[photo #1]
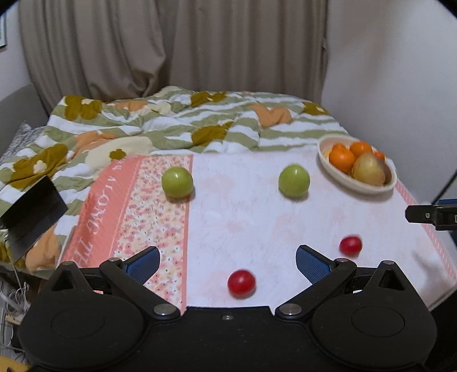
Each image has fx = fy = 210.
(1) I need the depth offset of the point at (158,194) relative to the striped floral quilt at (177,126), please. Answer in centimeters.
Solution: -52.6 centimetres
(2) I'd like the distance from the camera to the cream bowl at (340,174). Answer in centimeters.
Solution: 35.2 centimetres
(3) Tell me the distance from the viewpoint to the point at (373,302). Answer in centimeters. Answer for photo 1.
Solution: 5.6 centimetres
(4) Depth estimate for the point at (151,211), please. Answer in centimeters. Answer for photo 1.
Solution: 32.9 centimetres
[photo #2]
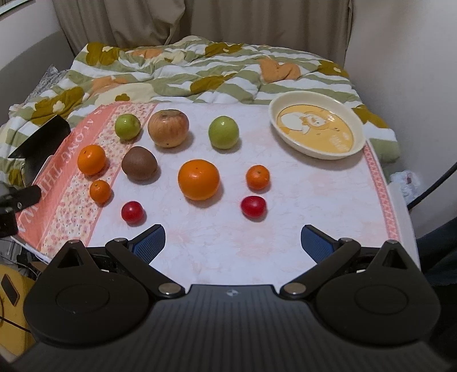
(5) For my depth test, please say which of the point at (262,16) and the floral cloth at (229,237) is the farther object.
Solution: The point at (262,16)
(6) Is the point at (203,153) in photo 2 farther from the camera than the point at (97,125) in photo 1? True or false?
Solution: False
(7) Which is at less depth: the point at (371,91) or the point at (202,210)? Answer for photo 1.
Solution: The point at (202,210)
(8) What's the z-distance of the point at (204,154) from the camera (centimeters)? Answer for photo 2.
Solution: 36.3 centimetres
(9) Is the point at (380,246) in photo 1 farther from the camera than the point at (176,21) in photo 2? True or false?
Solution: False
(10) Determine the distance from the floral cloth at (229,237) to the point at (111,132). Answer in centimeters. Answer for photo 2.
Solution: 34.2 centimetres
